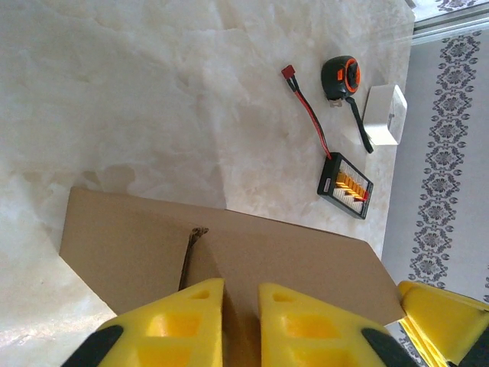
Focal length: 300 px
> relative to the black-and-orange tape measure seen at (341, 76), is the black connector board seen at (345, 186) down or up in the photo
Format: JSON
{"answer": "down"}
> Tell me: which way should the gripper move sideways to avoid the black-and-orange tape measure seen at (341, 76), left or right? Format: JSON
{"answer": "left"}
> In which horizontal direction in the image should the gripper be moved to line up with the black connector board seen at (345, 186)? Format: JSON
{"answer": "right"}
